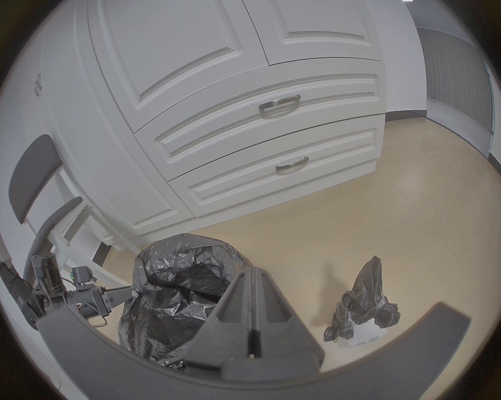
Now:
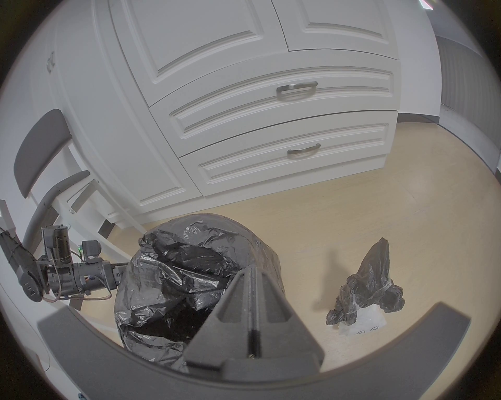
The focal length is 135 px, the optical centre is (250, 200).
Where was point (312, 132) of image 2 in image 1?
[300, 146]
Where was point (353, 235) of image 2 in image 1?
[348, 246]
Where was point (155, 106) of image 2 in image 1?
[140, 131]
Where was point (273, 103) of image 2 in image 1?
[257, 121]
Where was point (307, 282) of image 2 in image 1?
[304, 298]
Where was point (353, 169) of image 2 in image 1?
[344, 177]
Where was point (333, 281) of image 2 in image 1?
[330, 295]
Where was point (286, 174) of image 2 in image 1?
[276, 190]
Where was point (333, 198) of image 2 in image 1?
[325, 209]
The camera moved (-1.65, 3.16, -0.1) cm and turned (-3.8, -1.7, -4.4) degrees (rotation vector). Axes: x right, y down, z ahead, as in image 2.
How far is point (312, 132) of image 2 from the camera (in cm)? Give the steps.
Match in image 1: (300, 146)
Lens distortion: too large to triangulate
Depth ~ 36.1 cm
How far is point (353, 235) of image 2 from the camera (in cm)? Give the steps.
Match in image 1: (348, 246)
Lens distortion: too large to triangulate
Depth ~ 32.4 cm
